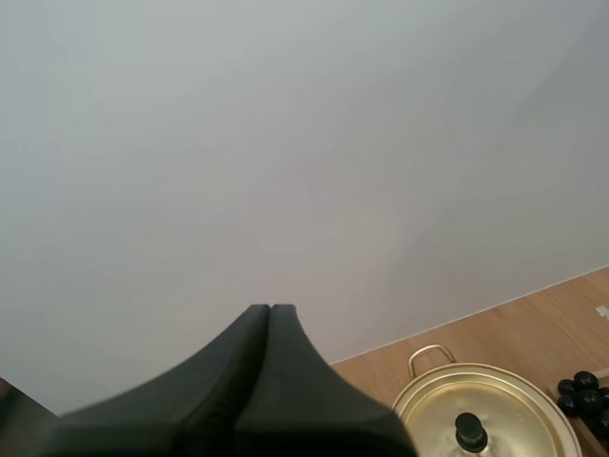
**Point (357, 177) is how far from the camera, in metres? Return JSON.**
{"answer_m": 0.420}

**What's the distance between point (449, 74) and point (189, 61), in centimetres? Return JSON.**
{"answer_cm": 25.5}

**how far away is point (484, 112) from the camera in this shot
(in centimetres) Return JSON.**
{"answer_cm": 39.8}

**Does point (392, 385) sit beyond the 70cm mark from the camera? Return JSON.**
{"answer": false}

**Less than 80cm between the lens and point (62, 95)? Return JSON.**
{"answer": true}

